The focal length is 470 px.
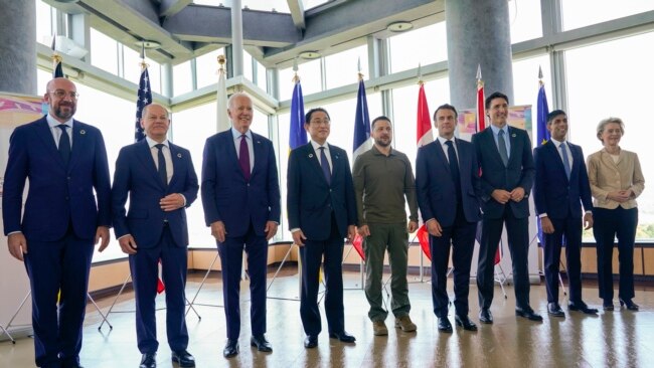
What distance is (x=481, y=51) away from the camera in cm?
582

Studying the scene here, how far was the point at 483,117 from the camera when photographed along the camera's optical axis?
197 inches

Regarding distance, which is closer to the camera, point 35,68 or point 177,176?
point 177,176

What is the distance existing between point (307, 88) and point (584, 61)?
14.1ft

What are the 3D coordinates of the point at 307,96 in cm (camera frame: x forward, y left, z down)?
(818, 34, -152)

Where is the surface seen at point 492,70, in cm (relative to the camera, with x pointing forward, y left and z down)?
(576, -202, -138)

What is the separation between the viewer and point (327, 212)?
306 cm

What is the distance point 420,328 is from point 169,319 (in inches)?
69.7

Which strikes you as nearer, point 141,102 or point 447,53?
point 141,102

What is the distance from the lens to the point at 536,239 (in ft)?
17.8

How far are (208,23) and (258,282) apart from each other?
5926 millimetres

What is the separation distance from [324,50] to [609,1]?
426 cm

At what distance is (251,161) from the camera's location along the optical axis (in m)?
3.02

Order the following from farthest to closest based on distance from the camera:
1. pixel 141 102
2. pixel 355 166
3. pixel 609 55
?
pixel 609 55 → pixel 141 102 → pixel 355 166

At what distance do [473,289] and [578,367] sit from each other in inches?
112

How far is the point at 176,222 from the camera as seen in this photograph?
2.74 m

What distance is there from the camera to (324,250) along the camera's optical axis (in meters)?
3.15

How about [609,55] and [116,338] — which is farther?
[609,55]

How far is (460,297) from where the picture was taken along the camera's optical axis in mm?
3365

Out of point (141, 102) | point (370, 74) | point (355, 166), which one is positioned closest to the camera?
point (355, 166)

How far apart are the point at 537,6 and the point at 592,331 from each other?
4617 mm

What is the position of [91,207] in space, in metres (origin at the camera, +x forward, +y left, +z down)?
(2.63, 1.31, 0.13)

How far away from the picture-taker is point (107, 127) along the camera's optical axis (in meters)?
6.66
